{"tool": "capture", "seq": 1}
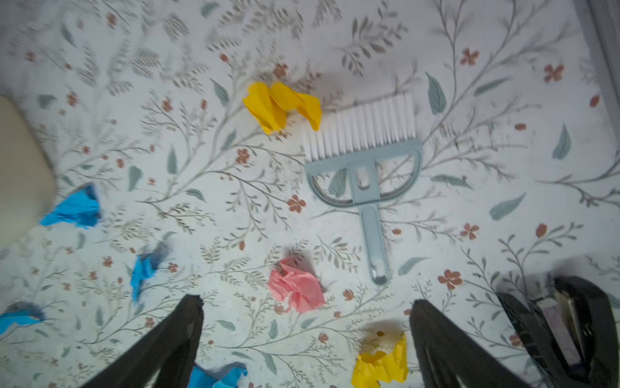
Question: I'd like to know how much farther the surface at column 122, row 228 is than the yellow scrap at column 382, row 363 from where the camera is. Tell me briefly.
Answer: About 3.3 inches further away.

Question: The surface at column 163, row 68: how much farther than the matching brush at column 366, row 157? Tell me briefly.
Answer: About 1.5 inches.

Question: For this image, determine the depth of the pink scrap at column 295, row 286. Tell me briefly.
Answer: 8.9 inches or so.

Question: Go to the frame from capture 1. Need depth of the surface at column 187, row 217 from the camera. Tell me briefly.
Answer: Roughly 10.2 inches from the viewpoint.

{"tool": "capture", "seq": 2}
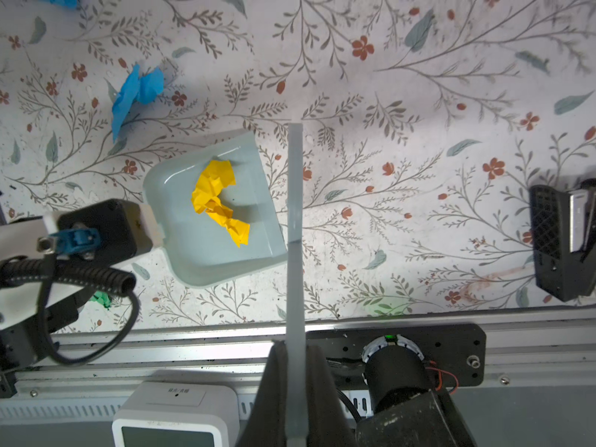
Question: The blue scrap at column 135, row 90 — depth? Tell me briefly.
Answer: I'd say 9.2 inches.

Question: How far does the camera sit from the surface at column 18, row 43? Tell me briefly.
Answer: That's 9.7 inches.

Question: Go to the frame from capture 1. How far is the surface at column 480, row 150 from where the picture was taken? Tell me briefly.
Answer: It's about 7.4 inches away.

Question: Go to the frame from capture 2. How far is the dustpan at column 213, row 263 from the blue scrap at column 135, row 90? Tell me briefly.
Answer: Somewhere around 6.9 inches.

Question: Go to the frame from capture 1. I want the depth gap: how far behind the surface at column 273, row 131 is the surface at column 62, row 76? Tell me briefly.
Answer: Estimated 1.9 inches.

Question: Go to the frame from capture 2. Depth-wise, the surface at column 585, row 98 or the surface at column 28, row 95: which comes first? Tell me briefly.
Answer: The surface at column 585, row 98 is closest.

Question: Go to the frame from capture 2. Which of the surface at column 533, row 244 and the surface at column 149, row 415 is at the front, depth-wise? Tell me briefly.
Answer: The surface at column 533, row 244 is closer to the camera.

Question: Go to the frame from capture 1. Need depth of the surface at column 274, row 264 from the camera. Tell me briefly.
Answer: That's 9.5 inches.

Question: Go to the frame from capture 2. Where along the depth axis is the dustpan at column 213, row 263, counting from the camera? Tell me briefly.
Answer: About 11.1 inches from the camera.

